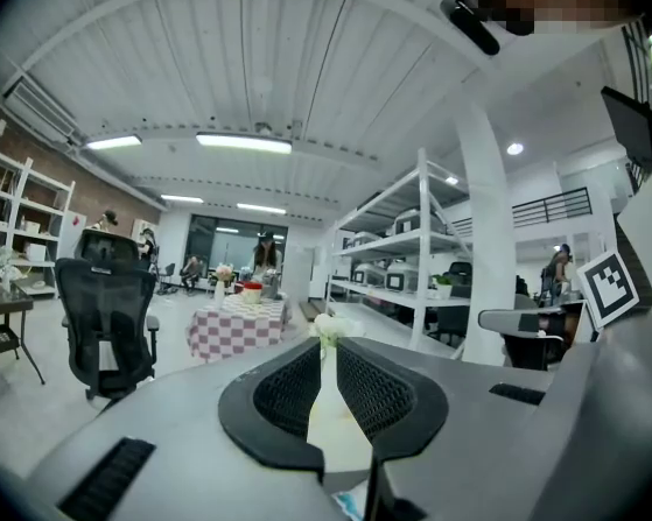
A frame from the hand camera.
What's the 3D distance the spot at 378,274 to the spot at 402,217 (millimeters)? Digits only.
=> 763
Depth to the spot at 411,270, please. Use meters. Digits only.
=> 1.334
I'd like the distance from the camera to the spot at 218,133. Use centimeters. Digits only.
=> 154.7
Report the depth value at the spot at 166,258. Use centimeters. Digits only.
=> 394.0
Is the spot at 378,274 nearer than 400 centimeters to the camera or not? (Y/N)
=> Y
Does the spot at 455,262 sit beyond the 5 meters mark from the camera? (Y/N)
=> N
